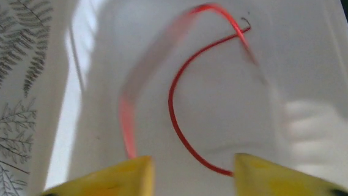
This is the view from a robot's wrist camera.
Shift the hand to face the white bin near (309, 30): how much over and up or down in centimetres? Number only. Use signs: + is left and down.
[-8.1, -3.1]
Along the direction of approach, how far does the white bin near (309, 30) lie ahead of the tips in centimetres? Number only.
9.3
